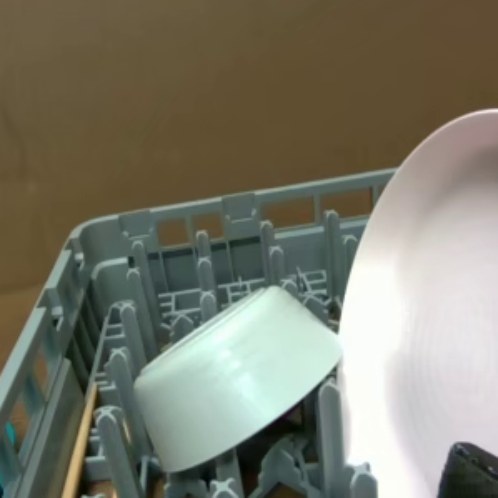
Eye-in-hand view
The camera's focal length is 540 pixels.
How much is the width of the small white bowl at <230, 377>?
A) 0.053 m
B) 0.016 m
C) 0.029 m
A)
Depth of the small white bowl at <230, 377> from the viewer?
A) 0.724 m
B) 0.238 m
C) 0.415 m
D) 1.263 m
B)
How long is the small white bowl at <230, 377> physically?
A) 0.278 m
B) 0.166 m
C) 0.099 m
D) 0.059 m
C)
